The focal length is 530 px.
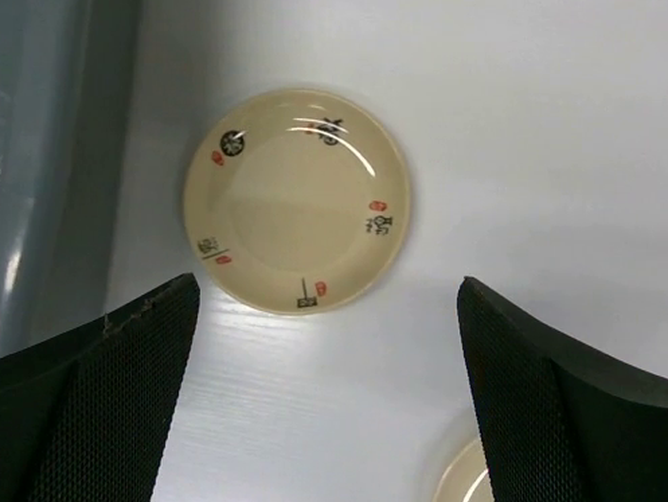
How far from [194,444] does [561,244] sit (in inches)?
10.99

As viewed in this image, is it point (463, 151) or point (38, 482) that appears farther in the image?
point (463, 151)

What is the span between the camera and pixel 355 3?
0.37m

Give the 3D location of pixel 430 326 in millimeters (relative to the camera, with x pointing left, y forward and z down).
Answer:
(-65, 354, 50)

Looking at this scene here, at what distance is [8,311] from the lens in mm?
224

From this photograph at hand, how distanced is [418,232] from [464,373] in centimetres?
9.8

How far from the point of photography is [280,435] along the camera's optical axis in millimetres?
355

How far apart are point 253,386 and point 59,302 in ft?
0.44

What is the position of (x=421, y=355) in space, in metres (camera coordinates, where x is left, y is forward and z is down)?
(-0.058, 0.353, 0.069)

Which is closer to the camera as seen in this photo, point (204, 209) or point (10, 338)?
point (10, 338)

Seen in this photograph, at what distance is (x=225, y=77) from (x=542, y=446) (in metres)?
0.35

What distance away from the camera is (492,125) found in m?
0.36

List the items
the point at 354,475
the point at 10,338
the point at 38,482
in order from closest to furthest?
the point at 38,482 < the point at 10,338 < the point at 354,475

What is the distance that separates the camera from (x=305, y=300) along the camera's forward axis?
350 millimetres

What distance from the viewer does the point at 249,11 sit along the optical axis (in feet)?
1.23

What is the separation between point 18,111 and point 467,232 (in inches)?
10.47

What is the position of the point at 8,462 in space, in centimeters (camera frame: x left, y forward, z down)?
(4.2, 7.0, 2.7)

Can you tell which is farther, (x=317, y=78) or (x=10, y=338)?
(x=317, y=78)

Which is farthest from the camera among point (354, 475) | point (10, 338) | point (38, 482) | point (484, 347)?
point (354, 475)

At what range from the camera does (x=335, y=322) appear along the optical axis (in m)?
0.36

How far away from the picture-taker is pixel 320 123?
0.36 m

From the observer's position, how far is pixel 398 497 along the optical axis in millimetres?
348

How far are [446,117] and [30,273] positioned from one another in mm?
269
